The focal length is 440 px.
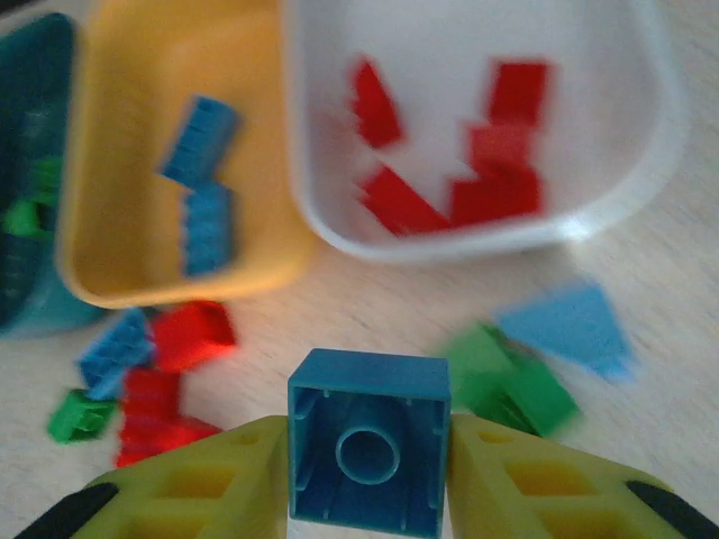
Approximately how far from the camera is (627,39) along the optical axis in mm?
198

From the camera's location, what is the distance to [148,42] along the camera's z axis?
341 millimetres

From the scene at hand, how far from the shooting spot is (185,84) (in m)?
0.349

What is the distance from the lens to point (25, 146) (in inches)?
15.87

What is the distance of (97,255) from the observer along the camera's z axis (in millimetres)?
282

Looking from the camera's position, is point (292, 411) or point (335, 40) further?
point (335, 40)

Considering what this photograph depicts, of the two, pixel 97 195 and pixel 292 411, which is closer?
pixel 292 411

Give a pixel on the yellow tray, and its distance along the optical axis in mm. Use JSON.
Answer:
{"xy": [79, 168], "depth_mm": 283}

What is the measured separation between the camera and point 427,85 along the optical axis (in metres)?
0.277

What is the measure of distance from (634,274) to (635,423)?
2.79 inches

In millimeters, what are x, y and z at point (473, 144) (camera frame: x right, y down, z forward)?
(54, -62, 209)

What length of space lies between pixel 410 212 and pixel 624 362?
118 millimetres

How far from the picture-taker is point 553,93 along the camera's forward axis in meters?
0.247

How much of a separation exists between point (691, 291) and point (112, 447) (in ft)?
1.191

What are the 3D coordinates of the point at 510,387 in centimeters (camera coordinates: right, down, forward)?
(6.8, 5.2, 19.8)

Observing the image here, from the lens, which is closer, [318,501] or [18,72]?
[318,501]

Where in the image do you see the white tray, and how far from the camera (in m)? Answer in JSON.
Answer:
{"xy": [294, 168], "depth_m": 0.219}

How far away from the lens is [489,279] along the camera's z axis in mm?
239

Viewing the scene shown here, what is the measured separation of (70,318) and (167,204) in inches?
4.05
